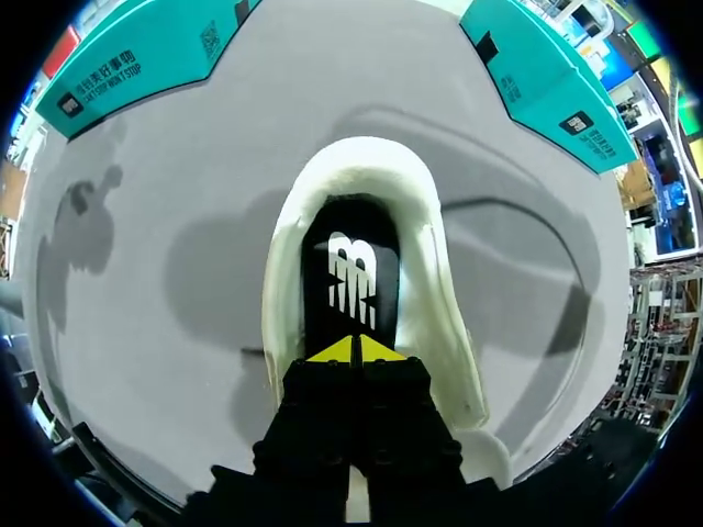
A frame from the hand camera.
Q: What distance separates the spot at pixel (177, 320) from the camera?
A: approximately 5.9 in
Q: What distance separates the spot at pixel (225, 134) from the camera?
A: approximately 6.8 in
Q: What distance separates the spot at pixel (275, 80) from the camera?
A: approximately 7.4 in
